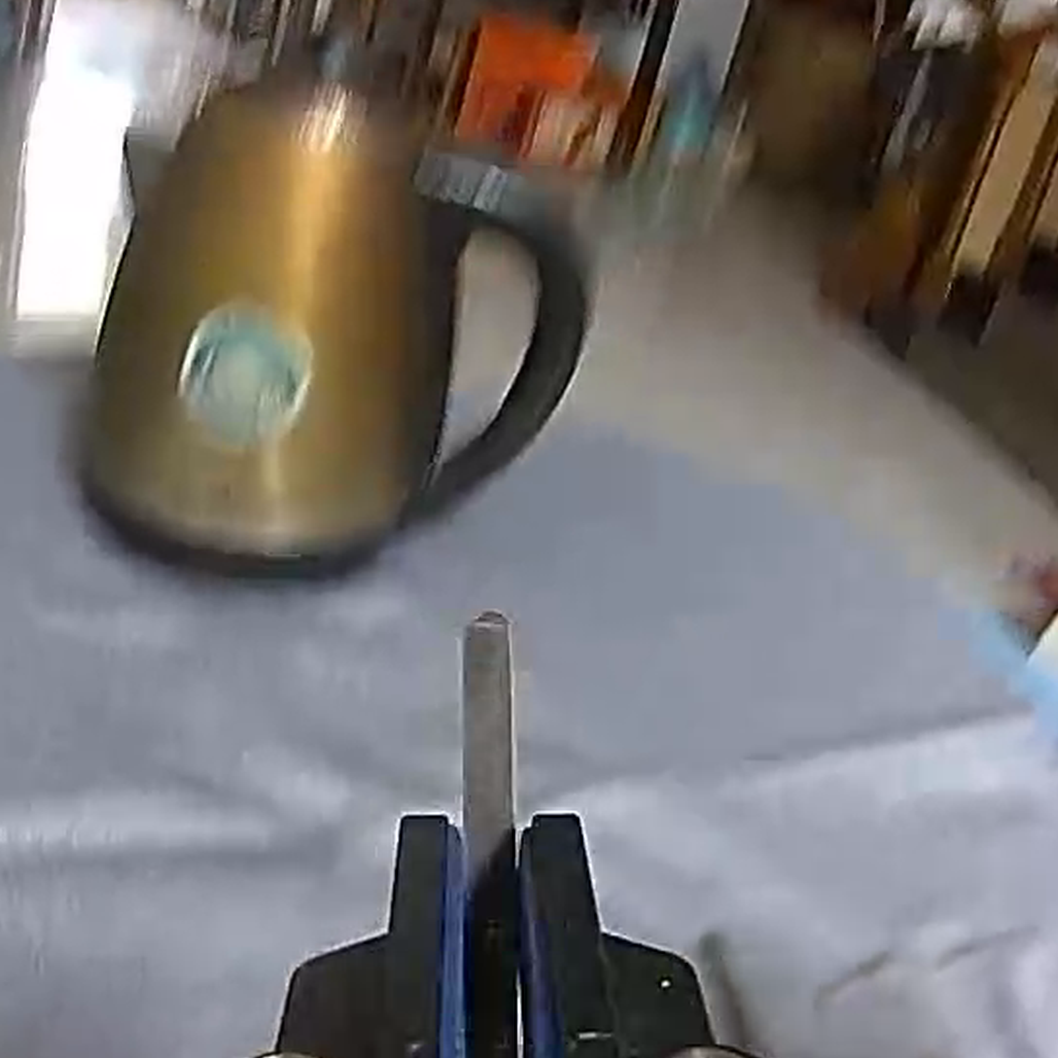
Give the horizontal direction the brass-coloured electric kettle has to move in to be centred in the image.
right
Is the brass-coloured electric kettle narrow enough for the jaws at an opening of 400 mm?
yes
